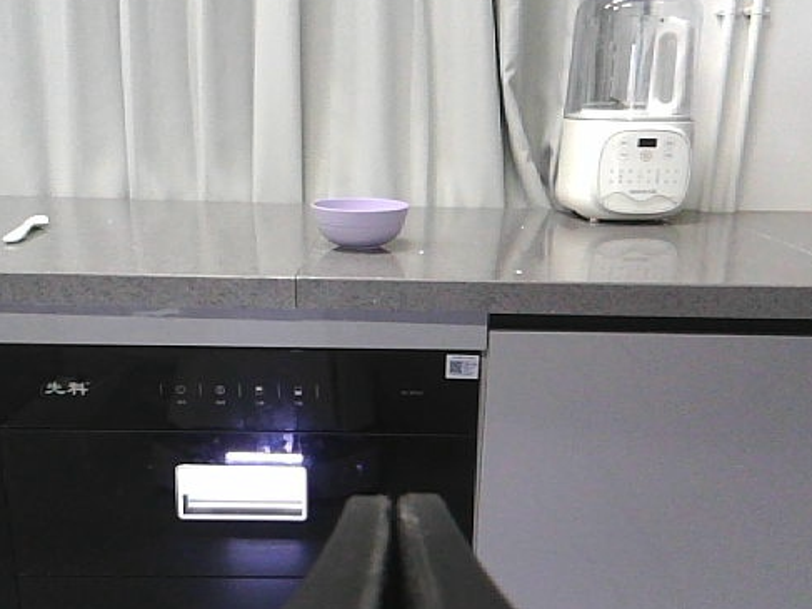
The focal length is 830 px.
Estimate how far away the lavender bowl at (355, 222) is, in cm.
110.3
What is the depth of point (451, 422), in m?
1.038
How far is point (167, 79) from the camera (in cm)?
152.6
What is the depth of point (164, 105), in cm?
153.7
